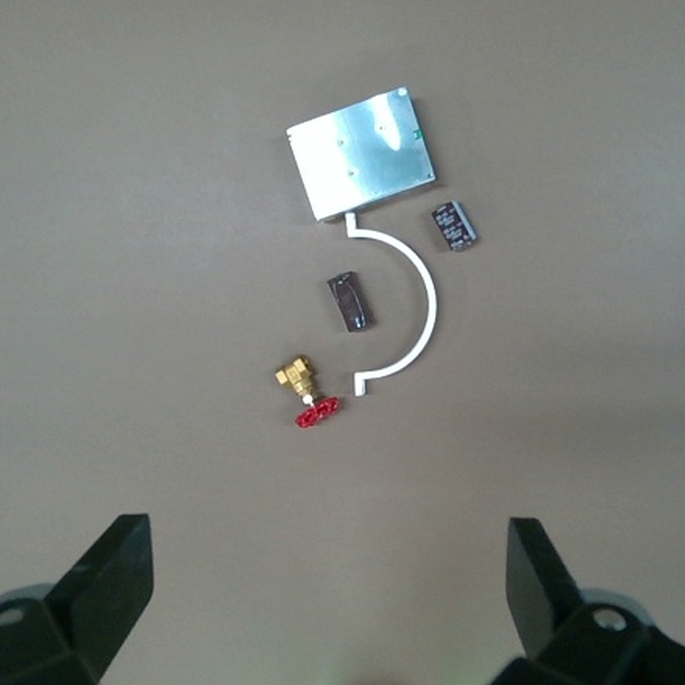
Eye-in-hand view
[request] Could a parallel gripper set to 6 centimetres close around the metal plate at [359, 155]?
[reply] No
